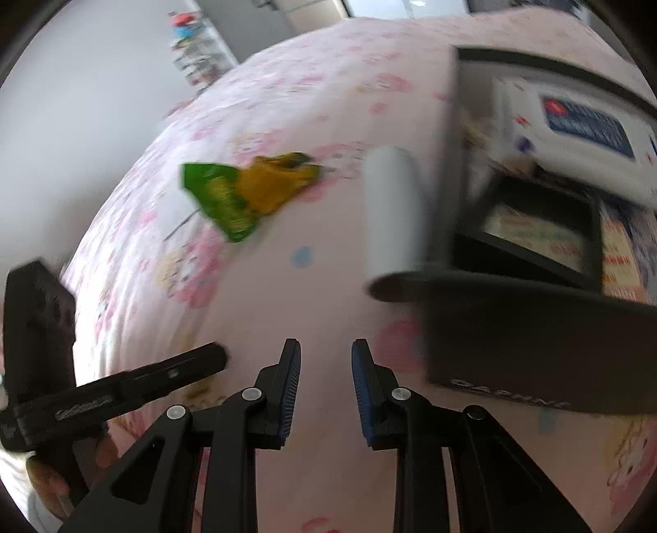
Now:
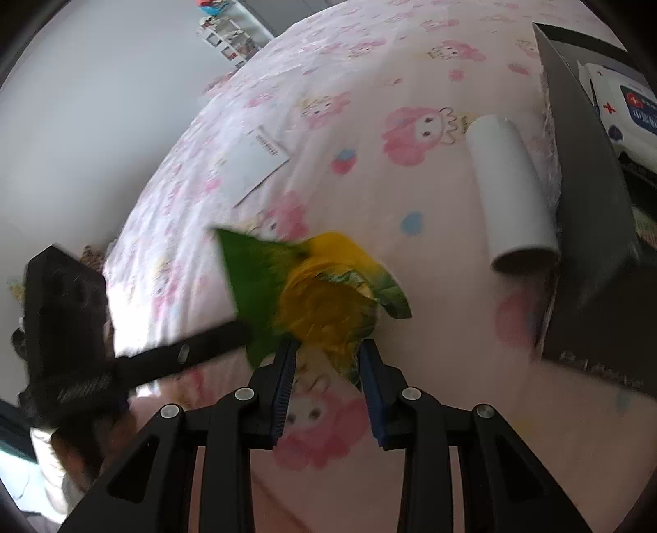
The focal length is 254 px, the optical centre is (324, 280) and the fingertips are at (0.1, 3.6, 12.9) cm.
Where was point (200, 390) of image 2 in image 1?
[136, 422]
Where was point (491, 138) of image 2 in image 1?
[382, 170]
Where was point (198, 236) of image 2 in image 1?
[133, 266]
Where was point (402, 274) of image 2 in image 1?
[288, 305]
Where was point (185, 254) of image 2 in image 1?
[122, 283]
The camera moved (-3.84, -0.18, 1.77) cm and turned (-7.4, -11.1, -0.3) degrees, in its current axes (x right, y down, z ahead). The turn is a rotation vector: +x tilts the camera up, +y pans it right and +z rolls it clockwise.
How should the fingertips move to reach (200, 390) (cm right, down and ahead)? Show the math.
Same point in image 1: (136, 422)
Lens distortion: too large to triangulate
Depth ~ 21.5 cm
Right of the camera ~ -12.5 cm
Down from the camera ~ 11.0 cm
From the fingertips = (right, down, depth) - fingertips = (-12.5, 11.0, 21.5) - (0.1, 3.6, 12.9) = (-12.6, 7.4, 8.6) cm
Between the fingers? no
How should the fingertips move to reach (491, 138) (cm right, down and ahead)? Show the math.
Same point in image 1: (382, 170)
Lens distortion: too large to triangulate
Depth ~ 11.0 cm
Right of the camera ~ 10.1 cm
Down from the camera ~ -8.6 cm
From the fingertips = (right, down, depth) - fingertips = (10.1, -8.6, 11.0) - (0.1, 3.6, 12.9) = (10.0, -12.2, -1.9) cm
Between the fingers? no
